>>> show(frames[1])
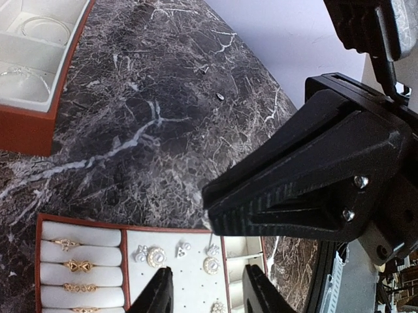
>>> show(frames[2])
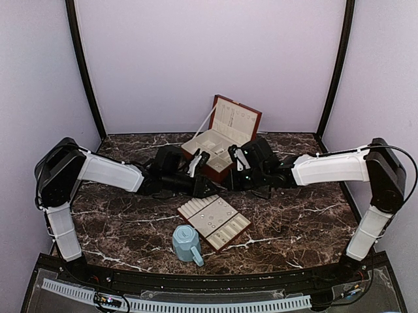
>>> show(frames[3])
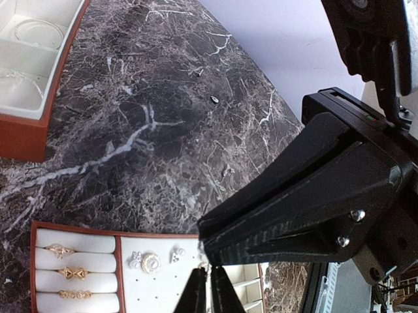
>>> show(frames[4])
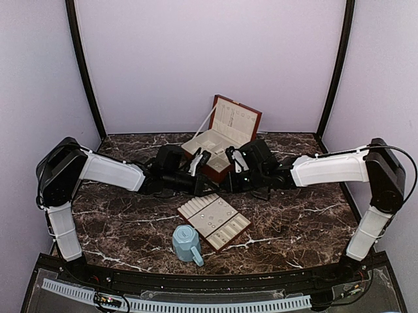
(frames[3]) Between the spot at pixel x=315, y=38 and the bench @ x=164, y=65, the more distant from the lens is the spot at pixel x=315, y=38.
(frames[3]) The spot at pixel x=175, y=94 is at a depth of 27.4 centimetres.
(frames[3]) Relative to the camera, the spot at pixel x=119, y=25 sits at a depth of 25.7 centimetres.
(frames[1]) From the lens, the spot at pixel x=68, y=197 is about 14.7 centimetres away.
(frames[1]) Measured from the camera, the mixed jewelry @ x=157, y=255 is 14.7 centimetres away.
